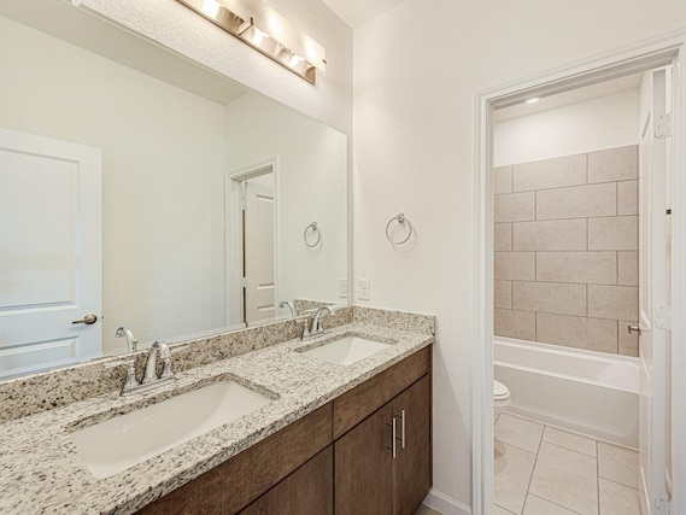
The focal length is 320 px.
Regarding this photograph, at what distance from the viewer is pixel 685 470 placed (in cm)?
106

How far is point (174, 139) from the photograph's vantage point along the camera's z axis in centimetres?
121

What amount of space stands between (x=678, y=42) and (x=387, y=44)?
48.7 inches

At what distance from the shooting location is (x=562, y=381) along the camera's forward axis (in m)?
2.29

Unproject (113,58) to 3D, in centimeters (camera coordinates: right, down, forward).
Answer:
(-74, -64, 104)

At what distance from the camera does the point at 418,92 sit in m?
1.67

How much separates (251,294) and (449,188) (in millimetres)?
1075

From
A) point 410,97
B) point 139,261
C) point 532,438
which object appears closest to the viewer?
point 139,261

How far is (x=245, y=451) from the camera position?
75cm

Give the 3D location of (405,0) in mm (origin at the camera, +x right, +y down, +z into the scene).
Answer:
(337, -1377, 1709)

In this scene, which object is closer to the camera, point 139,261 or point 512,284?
point 139,261

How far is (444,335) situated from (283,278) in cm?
86

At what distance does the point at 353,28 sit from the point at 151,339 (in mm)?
1989

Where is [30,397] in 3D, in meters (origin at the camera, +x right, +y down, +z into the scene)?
(-0.80, 0.36, 0.83)

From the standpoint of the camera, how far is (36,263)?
36.0 inches

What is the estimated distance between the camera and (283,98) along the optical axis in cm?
155

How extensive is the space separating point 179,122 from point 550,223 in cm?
296

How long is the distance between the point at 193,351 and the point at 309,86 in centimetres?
139

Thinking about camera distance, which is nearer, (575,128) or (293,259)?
(293,259)

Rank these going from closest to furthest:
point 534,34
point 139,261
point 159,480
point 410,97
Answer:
1. point 159,480
2. point 139,261
3. point 534,34
4. point 410,97

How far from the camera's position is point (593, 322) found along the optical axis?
2614 millimetres

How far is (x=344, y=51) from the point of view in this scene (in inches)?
74.0

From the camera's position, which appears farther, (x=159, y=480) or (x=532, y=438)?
(x=532, y=438)
